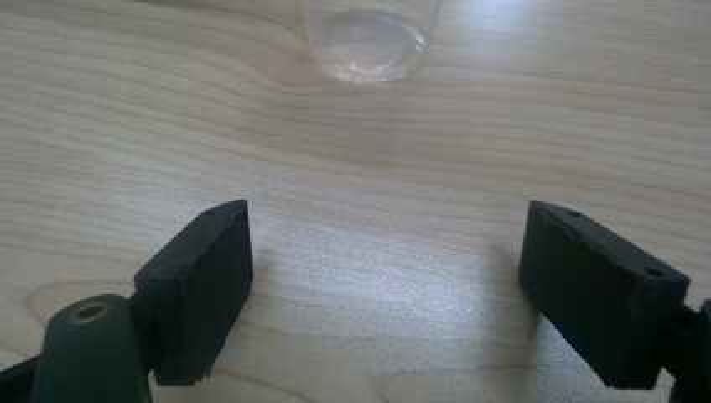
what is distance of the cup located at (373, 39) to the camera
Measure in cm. 15.3 cm
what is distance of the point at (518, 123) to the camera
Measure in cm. 13.2 cm
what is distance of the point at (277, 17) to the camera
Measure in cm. 16.1 cm
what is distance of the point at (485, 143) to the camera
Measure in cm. 12.8 cm
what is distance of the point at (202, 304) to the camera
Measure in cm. 6.7 cm
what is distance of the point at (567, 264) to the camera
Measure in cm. 7.4 cm
